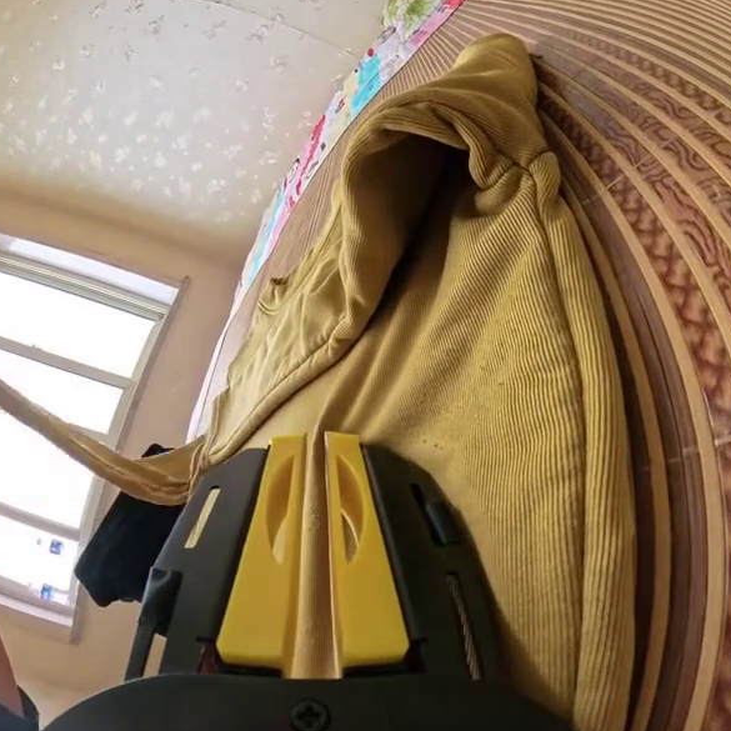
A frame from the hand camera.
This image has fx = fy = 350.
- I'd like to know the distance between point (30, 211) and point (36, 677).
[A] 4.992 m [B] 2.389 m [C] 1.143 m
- [B]
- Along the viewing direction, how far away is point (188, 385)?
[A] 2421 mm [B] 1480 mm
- [B]
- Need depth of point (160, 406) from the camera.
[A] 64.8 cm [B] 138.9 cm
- [B]
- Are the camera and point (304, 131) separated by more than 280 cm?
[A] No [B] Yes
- [A]
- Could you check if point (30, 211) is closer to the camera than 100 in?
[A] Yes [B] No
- [A]
